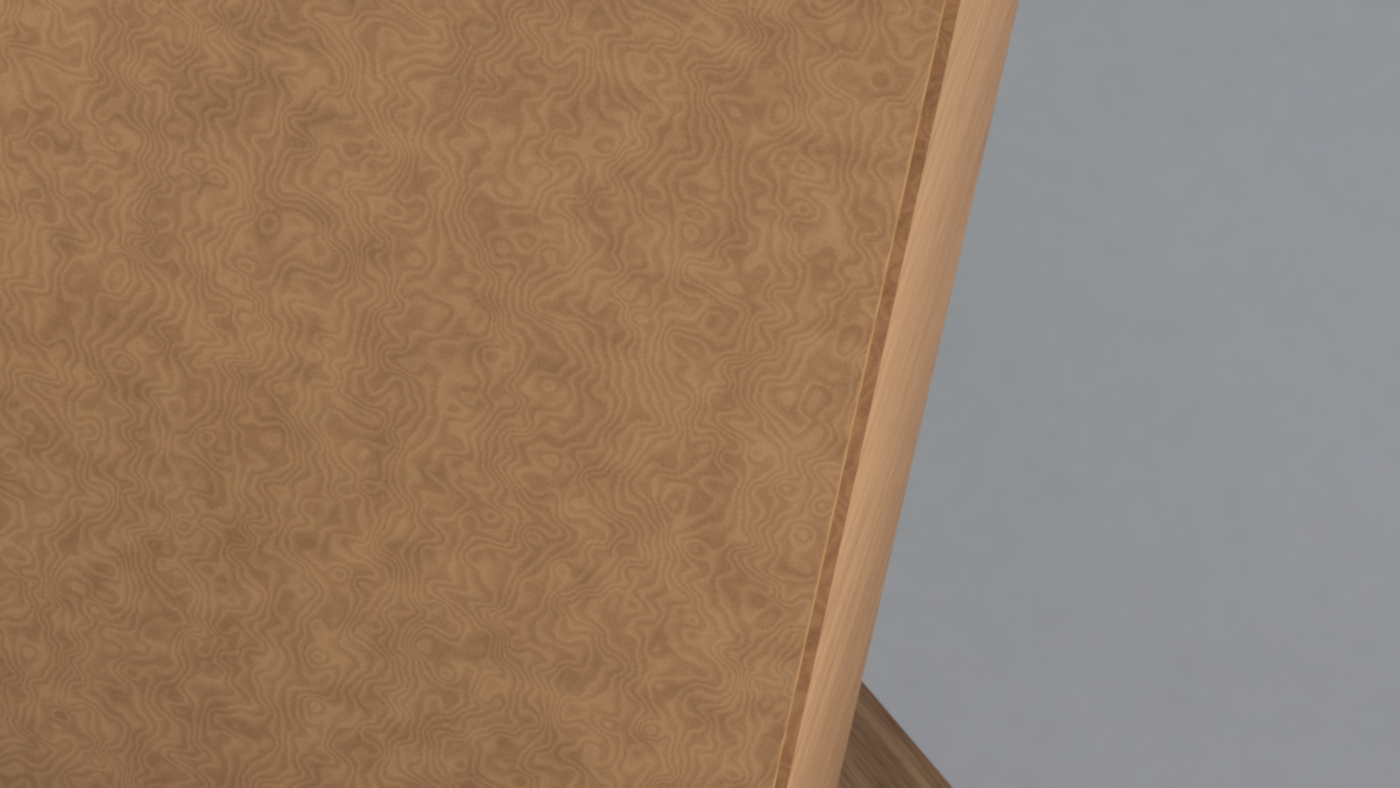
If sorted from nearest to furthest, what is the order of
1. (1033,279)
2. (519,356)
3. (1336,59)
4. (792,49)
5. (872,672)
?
1. (792,49)
2. (519,356)
3. (872,672)
4. (1033,279)
5. (1336,59)

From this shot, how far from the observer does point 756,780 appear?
1235 mm

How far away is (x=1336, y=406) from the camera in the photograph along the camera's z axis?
3.283 meters

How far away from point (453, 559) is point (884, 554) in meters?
0.306

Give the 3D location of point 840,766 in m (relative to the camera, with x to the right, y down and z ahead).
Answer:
(0.051, 0.136, 1.596)

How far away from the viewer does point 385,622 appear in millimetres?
1232

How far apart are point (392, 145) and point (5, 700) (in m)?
0.254

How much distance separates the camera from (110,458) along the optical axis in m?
1.218

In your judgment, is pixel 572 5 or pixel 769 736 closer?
pixel 572 5

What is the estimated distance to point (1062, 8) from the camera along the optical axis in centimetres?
363.4

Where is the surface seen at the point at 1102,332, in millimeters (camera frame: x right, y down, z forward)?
(304, -46, 3311)

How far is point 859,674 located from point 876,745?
19.8 centimetres

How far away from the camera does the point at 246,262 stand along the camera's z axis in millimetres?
1163

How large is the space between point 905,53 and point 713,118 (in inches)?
2.18

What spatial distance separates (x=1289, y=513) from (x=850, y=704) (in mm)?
1686

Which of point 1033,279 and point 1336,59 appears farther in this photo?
point 1336,59

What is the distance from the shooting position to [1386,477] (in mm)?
3228

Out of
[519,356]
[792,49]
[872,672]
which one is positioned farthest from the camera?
[872,672]

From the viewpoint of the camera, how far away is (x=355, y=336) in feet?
3.839

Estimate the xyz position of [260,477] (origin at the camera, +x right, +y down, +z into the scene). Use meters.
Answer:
(-0.121, 0.023, 1.209)

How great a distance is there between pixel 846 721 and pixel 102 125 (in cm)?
48.4

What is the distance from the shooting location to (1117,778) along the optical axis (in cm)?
294.5

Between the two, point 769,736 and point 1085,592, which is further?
point 1085,592
